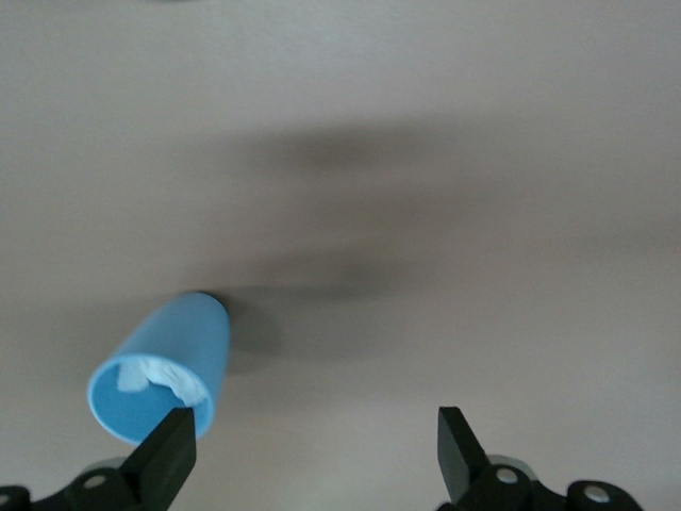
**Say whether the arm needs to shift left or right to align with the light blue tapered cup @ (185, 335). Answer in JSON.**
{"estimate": "left"}

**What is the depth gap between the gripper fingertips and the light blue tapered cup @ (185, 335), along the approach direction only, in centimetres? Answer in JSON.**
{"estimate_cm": 12.2}

